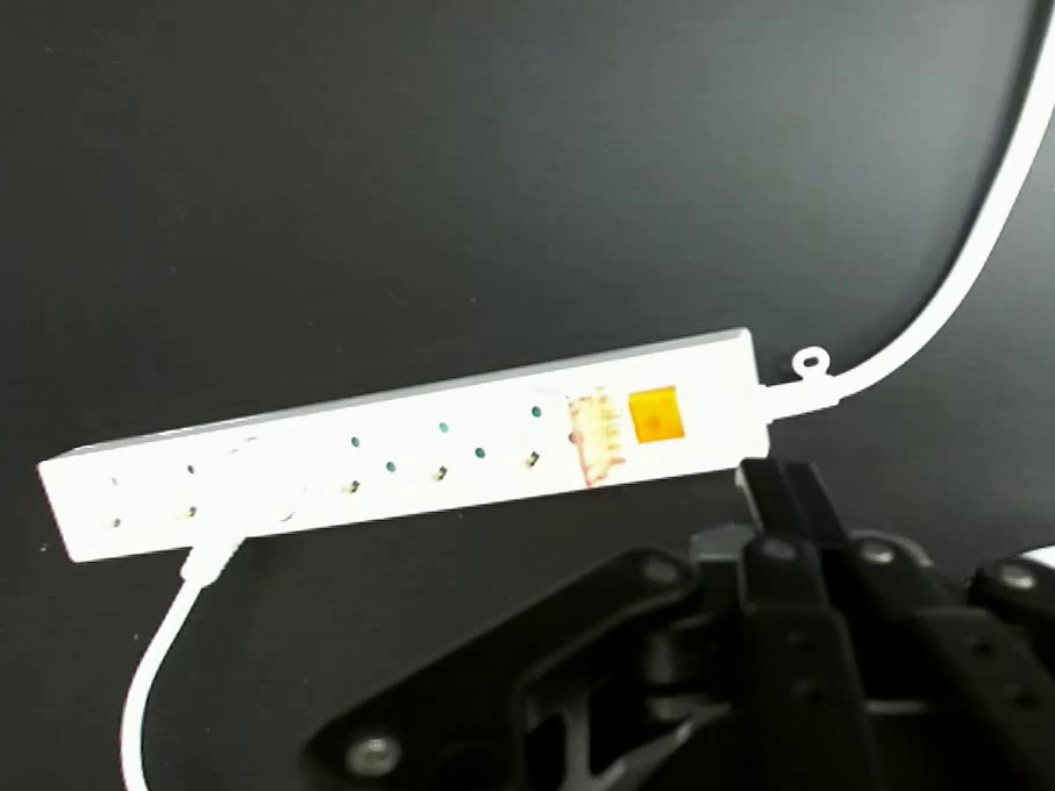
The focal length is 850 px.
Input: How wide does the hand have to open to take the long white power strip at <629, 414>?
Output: around 54 millimeters
